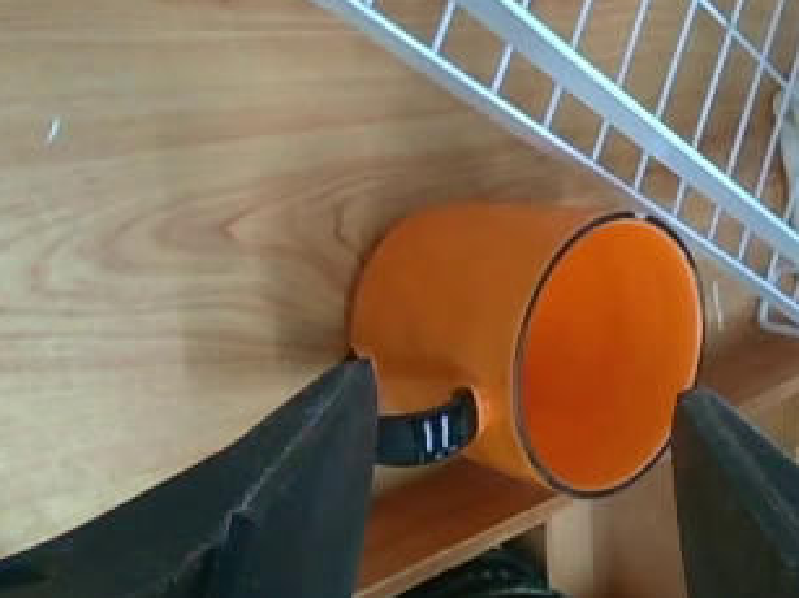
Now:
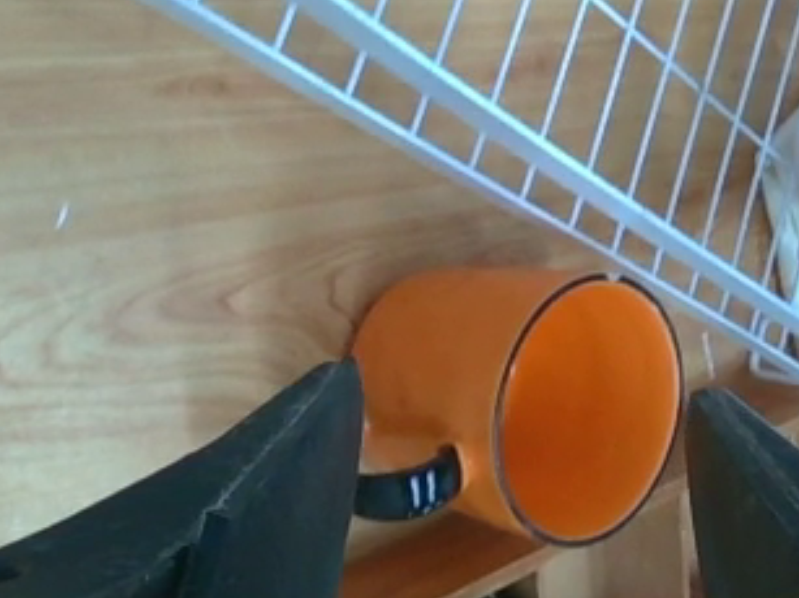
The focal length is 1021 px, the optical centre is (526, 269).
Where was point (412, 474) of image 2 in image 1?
[425, 418]
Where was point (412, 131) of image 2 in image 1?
[433, 49]
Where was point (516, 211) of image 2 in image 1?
[537, 142]
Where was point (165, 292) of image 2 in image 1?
[163, 217]
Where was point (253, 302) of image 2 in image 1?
[256, 232]
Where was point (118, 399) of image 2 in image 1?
[111, 329]
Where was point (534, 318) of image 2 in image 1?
[559, 256]
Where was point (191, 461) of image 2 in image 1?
on the gripper
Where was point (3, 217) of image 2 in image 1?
out of view
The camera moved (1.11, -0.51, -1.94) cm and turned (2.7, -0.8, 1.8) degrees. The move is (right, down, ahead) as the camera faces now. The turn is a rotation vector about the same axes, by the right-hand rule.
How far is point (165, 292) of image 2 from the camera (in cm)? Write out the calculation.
In image 1: (163, 217)
Lens distortion: small
Corrected for the turn = (163, 217) rotated by (-2.7, 0.8, -1.8) degrees = (179, 276)
Disparity in y = 276 - 292 = -16 px
Pixels from centre = 276 - 269 = 7 px
Depth = (focal length * move down - pixels from centre * move ahead) / disparity = (1021 * (-0.51) - 7 * (-1.94)) / (-16) = (-520.71 - (-13.58)) / (-16) = -507.13 / (-16) = 31.7 cm
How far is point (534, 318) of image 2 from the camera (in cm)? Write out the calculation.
In image 1: (559, 256)
Lens distortion: small
Corrected for the turn = (559, 256) rotated by (-2.7, 0.8, -1.8) degrees = (574, 303)
Disparity in x = 574 - 534 = 40 px
Pixels from centre = 574 - 526 = 48 px
Depth = (focal length * move right - pixels from centre * move ahead) / disparity = (1021 * 1.11 - 48 * (-1.94)) / 40 = (1133.31 - (-93.12)) / 40 = 1226.43 / 40 = 30.7 cm
